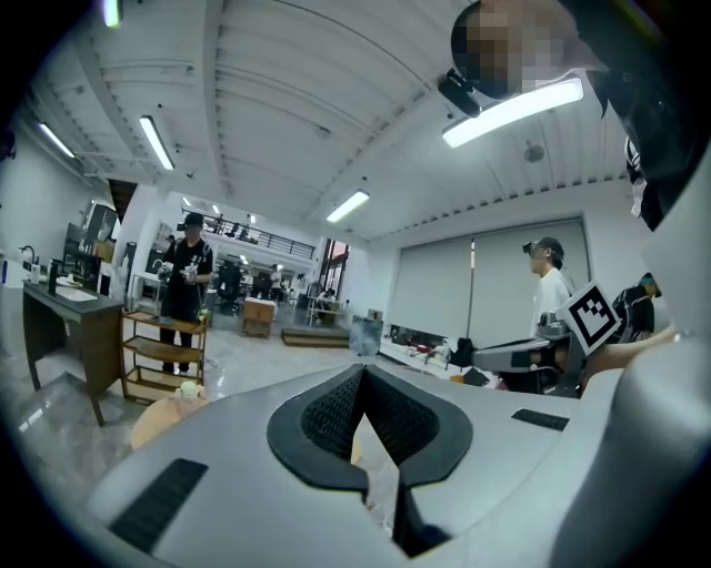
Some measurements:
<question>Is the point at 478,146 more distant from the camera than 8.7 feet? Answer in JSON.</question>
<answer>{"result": false}</answer>
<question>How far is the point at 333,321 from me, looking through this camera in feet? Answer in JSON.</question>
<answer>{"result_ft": 16.4}</answer>
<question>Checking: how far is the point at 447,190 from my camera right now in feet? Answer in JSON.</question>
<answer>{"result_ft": 6.9}</answer>
